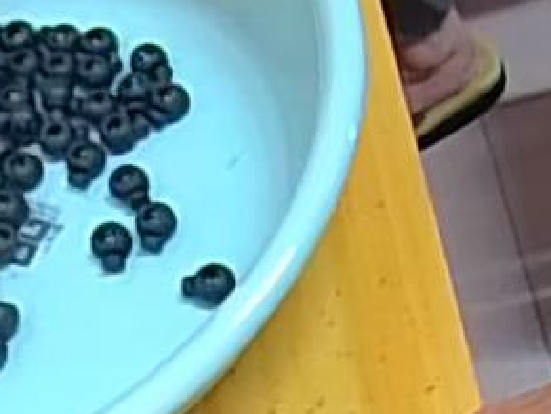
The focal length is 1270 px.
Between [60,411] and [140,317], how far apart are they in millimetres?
45

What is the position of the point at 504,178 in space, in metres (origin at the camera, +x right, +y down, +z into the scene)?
(0.197, -0.025, 1.092)

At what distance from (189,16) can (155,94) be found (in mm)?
36

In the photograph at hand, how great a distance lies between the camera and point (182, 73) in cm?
55.9

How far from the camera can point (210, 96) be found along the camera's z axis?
545 millimetres

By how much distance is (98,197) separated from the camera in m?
0.54

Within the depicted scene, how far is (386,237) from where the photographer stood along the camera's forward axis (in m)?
0.51

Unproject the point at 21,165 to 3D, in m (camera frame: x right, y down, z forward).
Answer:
(-0.102, -0.017, 0.554)

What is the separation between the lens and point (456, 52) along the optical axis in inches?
42.96

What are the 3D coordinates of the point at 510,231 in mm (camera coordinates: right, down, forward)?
(195, 21, 1053)

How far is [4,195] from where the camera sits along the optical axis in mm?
549

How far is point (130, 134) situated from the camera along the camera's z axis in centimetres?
55.4

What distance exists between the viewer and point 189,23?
1.820 ft

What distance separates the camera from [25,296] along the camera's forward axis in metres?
0.53
